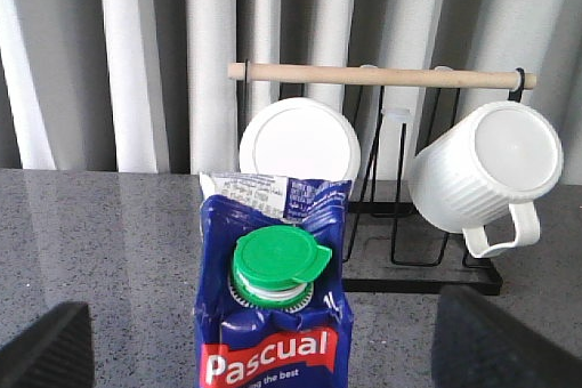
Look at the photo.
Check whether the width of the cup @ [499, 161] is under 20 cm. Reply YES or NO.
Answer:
YES
